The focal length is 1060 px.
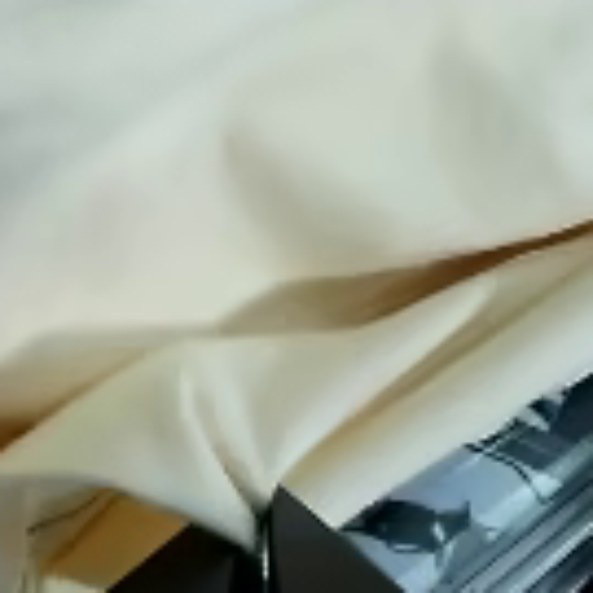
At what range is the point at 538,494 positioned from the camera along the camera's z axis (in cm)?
56.4

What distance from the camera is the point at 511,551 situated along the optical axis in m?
0.60

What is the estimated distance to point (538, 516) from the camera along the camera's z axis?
0.60m

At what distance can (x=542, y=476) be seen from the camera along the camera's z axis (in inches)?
21.71

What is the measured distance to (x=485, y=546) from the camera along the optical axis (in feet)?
1.84

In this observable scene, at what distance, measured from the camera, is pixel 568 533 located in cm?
63.3
